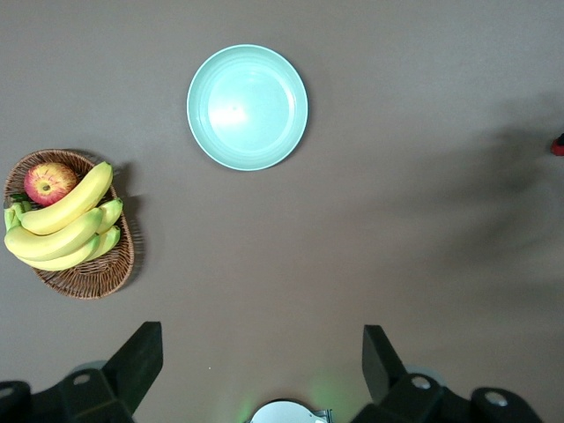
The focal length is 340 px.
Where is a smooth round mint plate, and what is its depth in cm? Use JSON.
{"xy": [248, 99], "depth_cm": 57.0}
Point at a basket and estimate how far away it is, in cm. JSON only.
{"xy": [92, 279], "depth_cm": 64.6}
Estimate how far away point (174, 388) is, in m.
0.719
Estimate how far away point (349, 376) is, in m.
0.701
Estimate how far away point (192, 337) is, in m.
0.688
